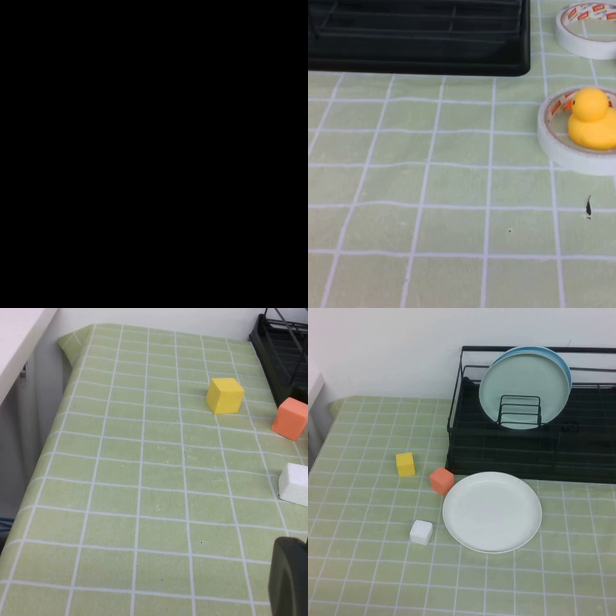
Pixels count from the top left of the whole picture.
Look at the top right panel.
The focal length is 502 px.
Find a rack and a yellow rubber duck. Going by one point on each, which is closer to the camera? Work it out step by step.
Rack: pixel (393, 2), depth ~ 52.8 cm
Yellow rubber duck: pixel (598, 119), depth ~ 40.7 cm
Depths: 40.7 < 52.8
Closer to the camera: yellow rubber duck
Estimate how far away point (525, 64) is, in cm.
49.2
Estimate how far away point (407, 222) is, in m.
0.357
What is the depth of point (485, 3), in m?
0.530
